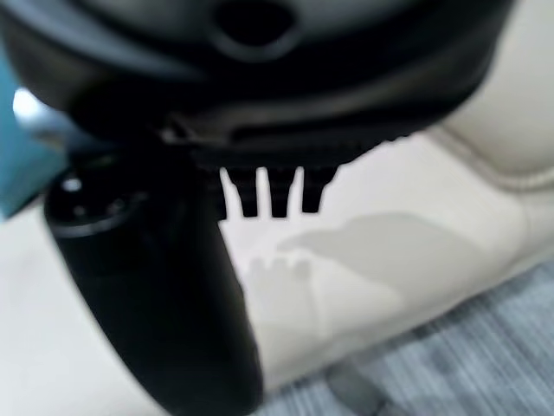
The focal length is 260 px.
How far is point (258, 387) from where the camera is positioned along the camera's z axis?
4.79 inches

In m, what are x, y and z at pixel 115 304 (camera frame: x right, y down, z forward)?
(-0.047, 0.026, 0.076)

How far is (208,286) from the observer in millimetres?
86

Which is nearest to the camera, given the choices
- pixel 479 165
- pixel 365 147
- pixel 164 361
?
pixel 365 147

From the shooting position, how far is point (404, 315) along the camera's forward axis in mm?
264

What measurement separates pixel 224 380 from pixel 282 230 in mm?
191

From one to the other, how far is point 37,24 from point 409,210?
26.6 cm

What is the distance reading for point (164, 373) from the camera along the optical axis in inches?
3.70

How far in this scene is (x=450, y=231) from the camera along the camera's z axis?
238 millimetres

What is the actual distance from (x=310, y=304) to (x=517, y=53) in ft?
0.851

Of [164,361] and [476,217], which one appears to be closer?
[164,361]

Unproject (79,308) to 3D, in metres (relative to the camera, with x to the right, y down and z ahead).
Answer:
(-0.273, 0.128, 0.361)

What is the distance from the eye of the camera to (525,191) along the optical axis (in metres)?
0.222

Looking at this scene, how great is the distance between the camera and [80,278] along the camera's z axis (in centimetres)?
7.1

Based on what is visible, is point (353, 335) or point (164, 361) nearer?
point (164, 361)

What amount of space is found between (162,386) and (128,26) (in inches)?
4.38

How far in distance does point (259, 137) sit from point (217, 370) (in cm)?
9.0

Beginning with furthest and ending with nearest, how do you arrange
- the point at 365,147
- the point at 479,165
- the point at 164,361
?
the point at 479,165
the point at 164,361
the point at 365,147

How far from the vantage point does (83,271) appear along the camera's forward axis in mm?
69

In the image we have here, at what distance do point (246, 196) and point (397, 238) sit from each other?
17.4cm

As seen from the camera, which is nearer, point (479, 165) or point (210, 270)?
point (210, 270)

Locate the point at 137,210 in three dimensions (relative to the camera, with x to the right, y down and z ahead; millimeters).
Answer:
(-35, -1, 65)

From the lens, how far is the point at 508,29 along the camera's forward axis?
0.189 metres
